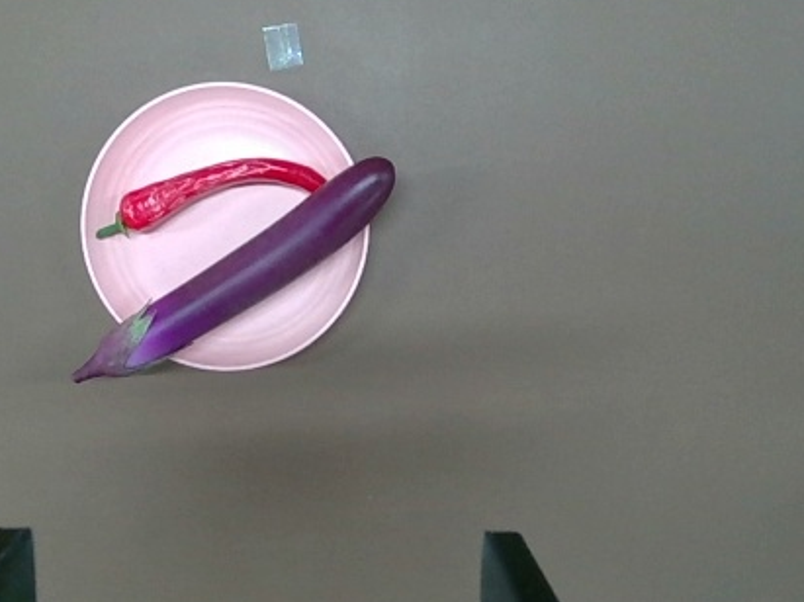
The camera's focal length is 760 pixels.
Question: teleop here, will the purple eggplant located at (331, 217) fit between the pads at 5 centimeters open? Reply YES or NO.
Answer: YES

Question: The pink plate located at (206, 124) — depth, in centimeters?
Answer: 52.5 centimeters

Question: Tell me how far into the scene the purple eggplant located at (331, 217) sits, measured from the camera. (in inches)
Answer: 19.4 inches

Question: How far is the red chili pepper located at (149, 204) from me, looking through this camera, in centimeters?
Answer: 52.2 centimeters

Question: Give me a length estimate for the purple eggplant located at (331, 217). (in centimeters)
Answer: 23.7 centimeters

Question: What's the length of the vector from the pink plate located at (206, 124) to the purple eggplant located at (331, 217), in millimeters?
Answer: 114 millimeters

